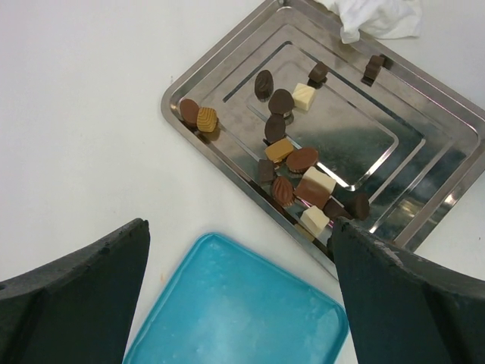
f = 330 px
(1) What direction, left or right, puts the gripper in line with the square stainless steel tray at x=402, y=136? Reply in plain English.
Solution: The square stainless steel tray at x=402, y=136 lies to the gripper's right.
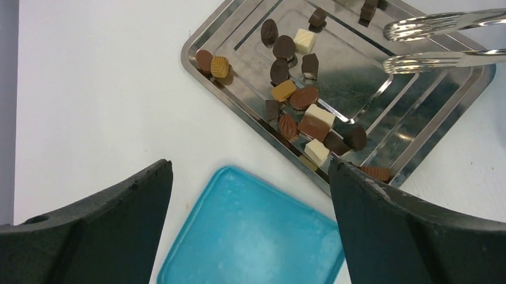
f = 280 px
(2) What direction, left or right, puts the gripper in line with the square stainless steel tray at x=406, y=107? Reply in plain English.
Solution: The square stainless steel tray at x=406, y=107 lies to the gripper's right.
